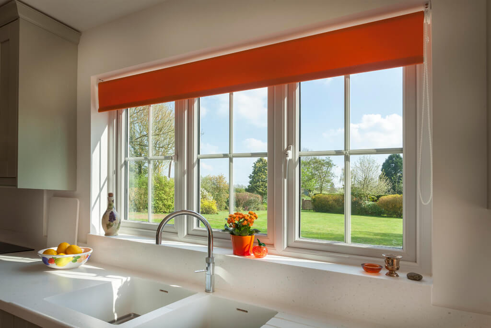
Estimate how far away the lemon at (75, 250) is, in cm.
202.0
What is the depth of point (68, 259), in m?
1.972
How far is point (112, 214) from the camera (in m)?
2.236
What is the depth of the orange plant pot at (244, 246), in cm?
168.5
